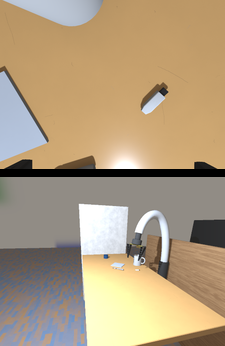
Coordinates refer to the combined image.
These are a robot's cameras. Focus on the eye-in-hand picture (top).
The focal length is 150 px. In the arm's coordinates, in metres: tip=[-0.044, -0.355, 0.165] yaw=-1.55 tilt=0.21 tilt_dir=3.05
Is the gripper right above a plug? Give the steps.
Plug: at (154, 101)
Spot straight below the gripper: (115, 110)
Offset right in the image: about 0.044 m
Offset up in the image: about 0.015 m
Image right, in the arm's axes = (cos(yaw), sin(yaw)) = (cos(-1.55), sin(-1.55)) = (0.021, -1.000)
Image up, in the arm's axes = (-sin(yaw), cos(yaw)) = (1.000, 0.021)
Move = offset right * image right + offset up * image up = 0.044 * (0.021, -1.000) + 0.015 * (1.000, 0.021) = (0.016, -0.044) m
Goal = tip + move = (-0.044, -0.355) + (0.016, -0.044) = (-0.028, -0.399) m
Length of the move = sqrt(0.016^2 + (-0.044)^2) = 0.047 m
Lined up (within 0.02 m)? 0.047 >= 0.02, so no
